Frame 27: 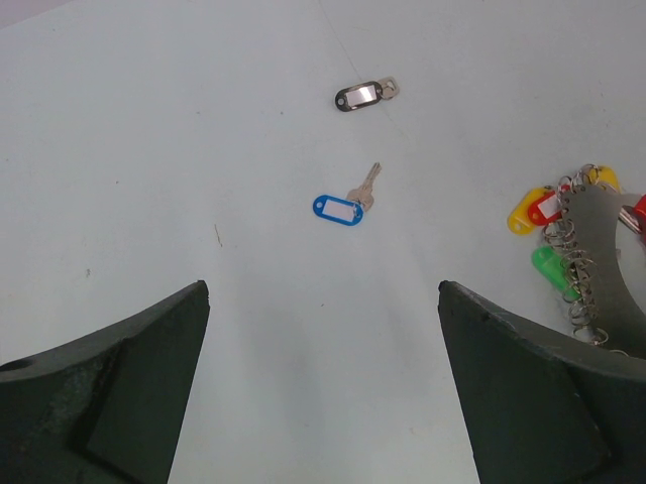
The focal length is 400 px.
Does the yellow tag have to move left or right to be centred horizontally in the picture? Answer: left
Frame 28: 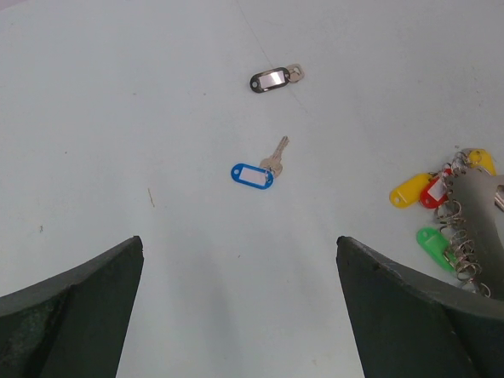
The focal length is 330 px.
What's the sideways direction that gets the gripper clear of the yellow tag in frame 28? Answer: left
